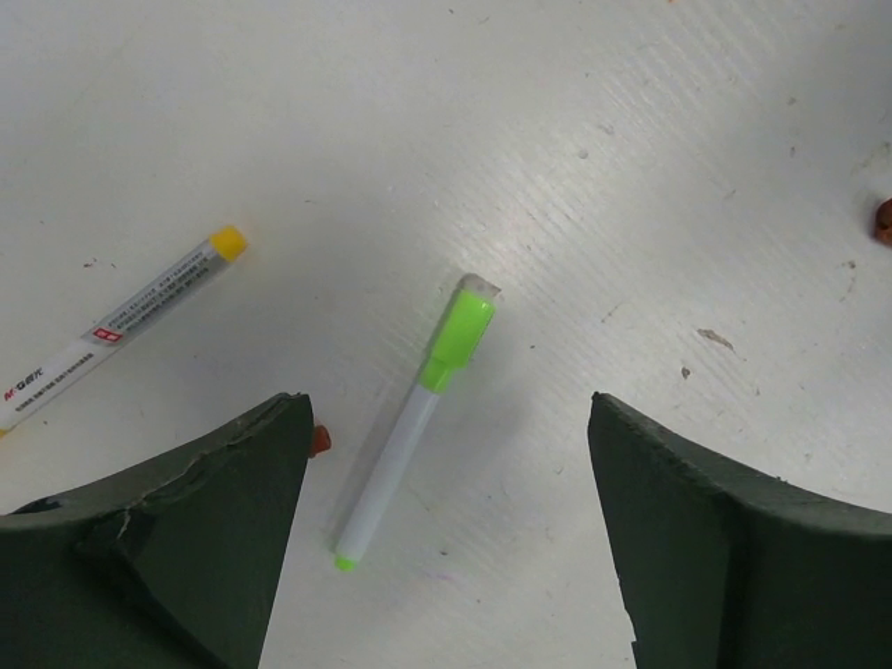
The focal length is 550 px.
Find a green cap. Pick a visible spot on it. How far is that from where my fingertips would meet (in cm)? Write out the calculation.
Where the fingertips would meet: pixel (447, 406), depth ≈ 14.9 cm
Green cap: pixel (471, 312), depth ≈ 17.7 cm
Forward = object depth − fingertip depth = 17.7 − 14.9 = 2.8 cm
Right of the fingertips ≈ 0.8 cm
Down from the fingertips ≈ -2.7 cm
Distance = √(forward² + right² + down²) = √(2.8² + 0.8² + (-2.7)²) = 4.0 cm
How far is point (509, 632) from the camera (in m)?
0.207
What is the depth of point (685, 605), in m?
0.087
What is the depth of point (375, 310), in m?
0.187
